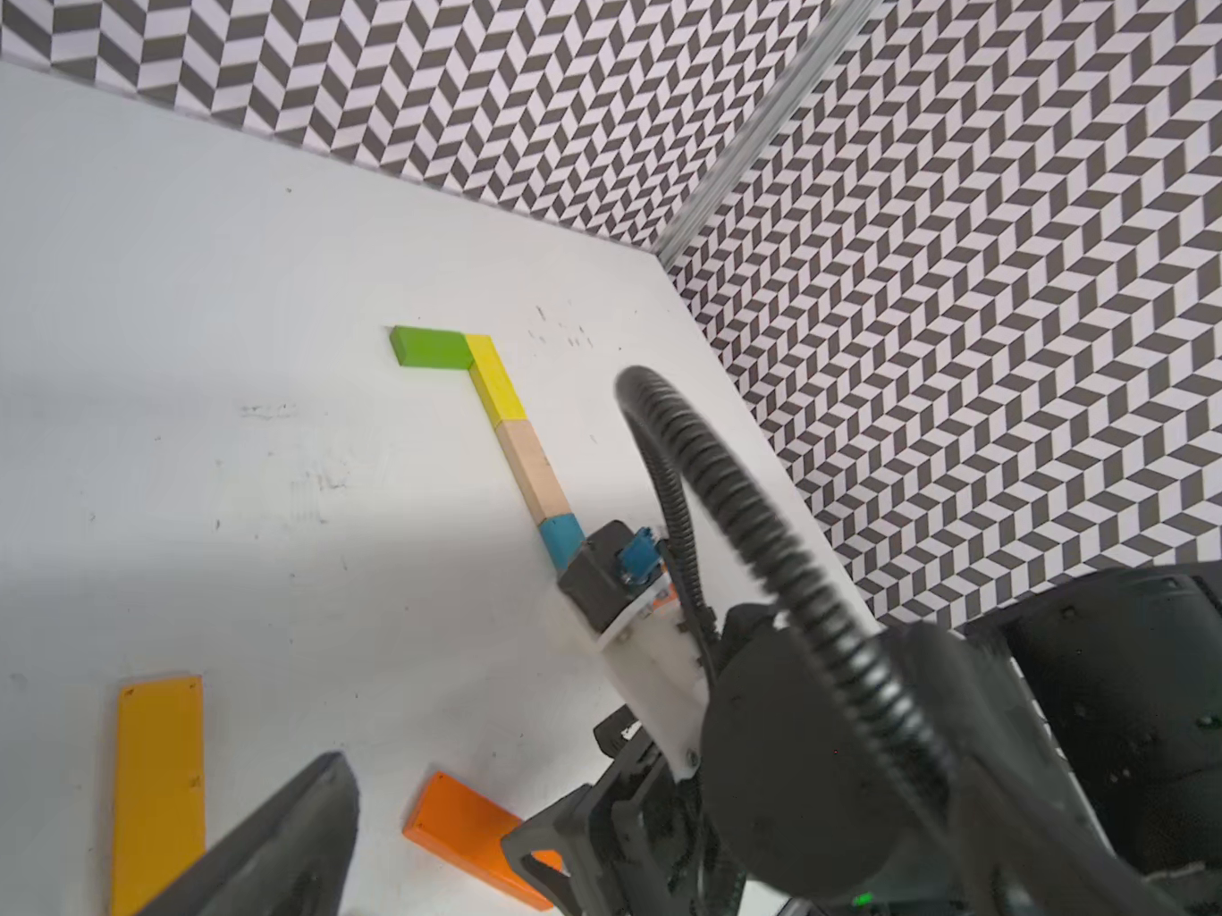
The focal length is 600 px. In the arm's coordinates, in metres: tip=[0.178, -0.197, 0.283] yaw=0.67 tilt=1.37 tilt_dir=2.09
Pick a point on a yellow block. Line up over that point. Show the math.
Yellow block: pixel (154, 843)
Spot straight below the gripper: below the picture
Error right in the picture ≈ -0.046 m
Error up in the picture ≈ 0.040 m
Picture right, in the arm's axes = (cos(yaw), sin(yaw)) = (cos(0.67), sin(0.67)) = (0.784, 0.621)
Picture up, in the arm's axes = (-sin(yaw), cos(yaw)) = (-0.621, 0.784)
Move = error right · picture right + error up · picture up = -0.046 · (0.784, 0.621) + 0.040 · (-0.621, 0.784) = (-0.061, 0.003) m
Target = tip + move = (0.178, -0.197) + (-0.061, 0.003) = (0.117, -0.194) m
Length of the move = √((-0.061)² + 0.003²) = 0.061 m
Lined up already (within 0.02 m)? 0.061 ≥ 0.02, so no
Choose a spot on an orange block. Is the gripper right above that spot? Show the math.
Orange block: pixel (459, 824)
Spot straight below the gripper: below the picture
Error right in the picture ≈ 0.084 m
Error up in the picture ≈ 0.070 m
Picture right, in the arm's axes = (cos(yaw), sin(yaw)) = (cos(0.67), sin(0.67)) = (0.784, 0.621)
Picture up, in the arm's axes = (-sin(yaw), cos(yaw)) = (-0.621, 0.784)
Move = error right · picture right + error up · picture up = 0.084 · (0.784, 0.621) + 0.070 · (-0.621, 0.784) = (0.022, 0.107) m
Target = tip + move = (0.178, -0.197) + (0.022, 0.107) = (0.200, -0.090) m
Length of the move = √(0.022² + 0.107²) = 0.109 m
Lined up (within 0.02 m)? 0.109 ≥ 0.02, so no
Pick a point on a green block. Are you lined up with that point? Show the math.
Green block: pixel (423, 348)
Spot straight below the gripper: below the picture
Error right in the picture ≈ -0.021 m
Error up in the picture ≈ 0.373 m
Picture right, in the arm's axes = (cos(yaw), sin(yaw)) = (cos(0.67), sin(0.67)) = (0.784, 0.621)
Picture up, in the arm's axes = (-sin(yaw), cos(yaw)) = (-0.621, 0.784)
Move = error right · picture right + error up · picture up = -0.021 · (0.784, 0.621) + 0.373 · (-0.621, 0.784) = (-0.248, 0.279) m
Target = tip + move = (0.178, -0.197) + (-0.248, 0.279) = (-0.070, 0.082) m
Length of the move = √((-0.248)² + 0.279²) = 0.373 m
Lined up (within 0.02 m)? 0.373 ≥ 0.02, so no
